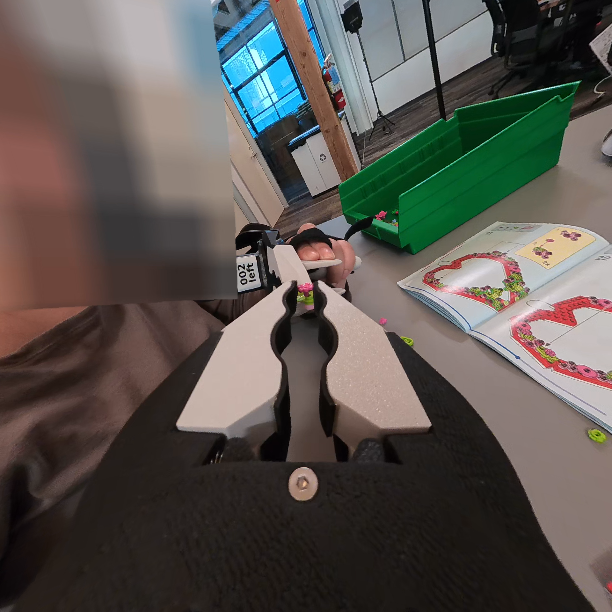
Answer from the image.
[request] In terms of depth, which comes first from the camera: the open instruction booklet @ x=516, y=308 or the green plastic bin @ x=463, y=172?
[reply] The open instruction booklet.
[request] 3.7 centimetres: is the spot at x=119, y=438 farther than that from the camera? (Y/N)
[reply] Y.
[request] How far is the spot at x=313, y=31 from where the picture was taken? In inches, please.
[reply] 164.7 inches.
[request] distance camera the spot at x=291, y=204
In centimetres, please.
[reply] 430.5 centimetres.
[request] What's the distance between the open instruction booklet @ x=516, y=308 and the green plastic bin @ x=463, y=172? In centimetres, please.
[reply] 20.6 centimetres.
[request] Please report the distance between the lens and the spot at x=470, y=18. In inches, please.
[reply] 183.5 inches.
